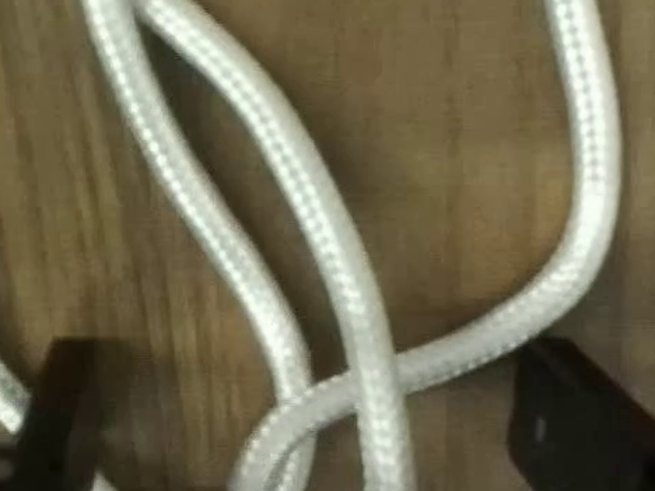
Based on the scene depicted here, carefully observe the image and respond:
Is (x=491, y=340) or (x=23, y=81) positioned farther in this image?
(x=491, y=340)

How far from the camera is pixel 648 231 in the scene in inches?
6.82

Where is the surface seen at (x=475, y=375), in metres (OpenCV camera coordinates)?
(0.023, 0.021, 0.174)

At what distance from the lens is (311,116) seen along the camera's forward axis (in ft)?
0.511

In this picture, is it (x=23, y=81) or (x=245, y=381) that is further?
(x=245, y=381)

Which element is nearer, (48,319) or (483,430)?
(48,319)

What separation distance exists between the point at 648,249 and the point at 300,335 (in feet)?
0.186

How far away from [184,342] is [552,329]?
0.059 m

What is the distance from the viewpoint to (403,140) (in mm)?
160

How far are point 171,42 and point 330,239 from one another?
0.036 meters

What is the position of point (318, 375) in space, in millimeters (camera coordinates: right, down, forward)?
(-2, 21, 167)

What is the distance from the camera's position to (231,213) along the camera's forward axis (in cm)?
15.6

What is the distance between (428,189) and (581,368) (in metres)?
0.034

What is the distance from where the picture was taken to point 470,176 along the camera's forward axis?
16.4 cm

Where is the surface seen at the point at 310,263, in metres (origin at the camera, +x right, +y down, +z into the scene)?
(-0.003, 0.003, 0.162)

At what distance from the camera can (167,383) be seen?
0.533 feet

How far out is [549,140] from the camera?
6.49 inches

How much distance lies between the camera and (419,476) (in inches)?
6.98

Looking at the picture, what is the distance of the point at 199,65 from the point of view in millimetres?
144

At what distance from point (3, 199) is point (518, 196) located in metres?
0.079

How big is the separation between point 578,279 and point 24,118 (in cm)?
8.7
